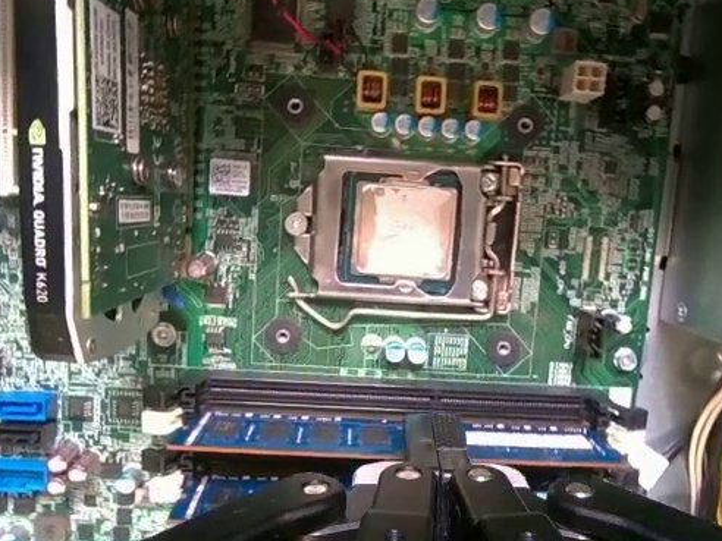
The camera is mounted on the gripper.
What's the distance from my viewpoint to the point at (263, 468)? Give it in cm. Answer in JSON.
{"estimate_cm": 18.0}

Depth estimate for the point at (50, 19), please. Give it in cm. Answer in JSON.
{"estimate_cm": 11.6}

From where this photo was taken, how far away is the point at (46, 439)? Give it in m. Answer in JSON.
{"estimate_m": 0.195}

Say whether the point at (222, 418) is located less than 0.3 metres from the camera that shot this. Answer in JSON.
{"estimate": true}

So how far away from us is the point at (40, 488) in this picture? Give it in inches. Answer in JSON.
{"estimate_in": 7.7}

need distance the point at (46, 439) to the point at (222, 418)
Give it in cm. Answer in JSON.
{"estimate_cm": 6.2}

